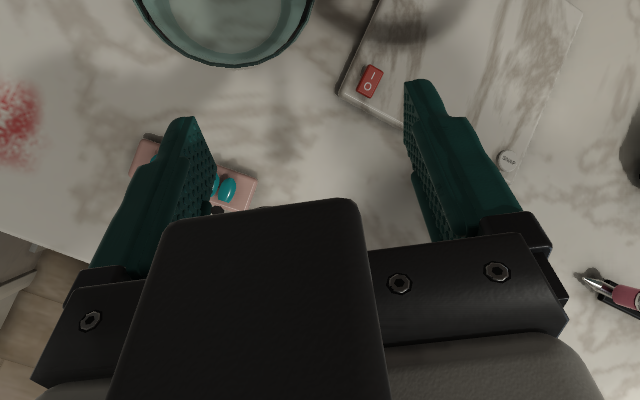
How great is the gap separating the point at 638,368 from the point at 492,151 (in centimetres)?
33.0

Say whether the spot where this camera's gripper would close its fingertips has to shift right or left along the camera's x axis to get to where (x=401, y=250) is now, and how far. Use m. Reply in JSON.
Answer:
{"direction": "right", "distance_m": 0.023}

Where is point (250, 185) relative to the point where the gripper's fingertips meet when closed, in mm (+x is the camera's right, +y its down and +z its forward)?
(-52, 18, 162)

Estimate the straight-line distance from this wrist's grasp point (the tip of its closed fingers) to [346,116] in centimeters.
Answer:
19.9

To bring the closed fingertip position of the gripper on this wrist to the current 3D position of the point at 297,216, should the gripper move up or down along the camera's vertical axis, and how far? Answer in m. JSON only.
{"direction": "down", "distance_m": 0.033}

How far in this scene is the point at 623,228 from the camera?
42.4 cm

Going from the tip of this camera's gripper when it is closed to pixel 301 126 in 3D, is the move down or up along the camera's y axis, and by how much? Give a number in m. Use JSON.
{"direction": "up", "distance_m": 0.037}

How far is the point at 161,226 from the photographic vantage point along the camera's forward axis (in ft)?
0.350

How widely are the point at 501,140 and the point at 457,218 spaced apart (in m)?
0.318

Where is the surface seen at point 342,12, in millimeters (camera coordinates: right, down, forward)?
(21, -172, 341)

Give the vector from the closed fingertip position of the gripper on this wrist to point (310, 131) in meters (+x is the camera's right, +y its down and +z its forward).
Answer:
(-0.002, -0.032, 0.184)

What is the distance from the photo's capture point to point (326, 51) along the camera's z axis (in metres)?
0.339

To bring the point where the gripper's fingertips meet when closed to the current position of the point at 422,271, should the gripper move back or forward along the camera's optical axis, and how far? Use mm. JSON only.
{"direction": "back", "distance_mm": 85}

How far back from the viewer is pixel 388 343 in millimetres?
63

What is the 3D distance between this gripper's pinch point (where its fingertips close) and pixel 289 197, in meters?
0.185

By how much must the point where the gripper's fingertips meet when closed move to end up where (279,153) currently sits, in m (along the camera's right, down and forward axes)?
(-0.029, -0.012, 0.178)

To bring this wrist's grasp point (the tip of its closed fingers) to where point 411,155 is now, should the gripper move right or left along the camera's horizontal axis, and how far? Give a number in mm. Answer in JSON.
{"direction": "right", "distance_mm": 43}

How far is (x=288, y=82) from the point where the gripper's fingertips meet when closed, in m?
0.194

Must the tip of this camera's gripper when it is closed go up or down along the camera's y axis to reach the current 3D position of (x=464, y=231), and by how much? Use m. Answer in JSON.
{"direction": "down", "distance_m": 0.038}

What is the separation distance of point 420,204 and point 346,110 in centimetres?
23.3
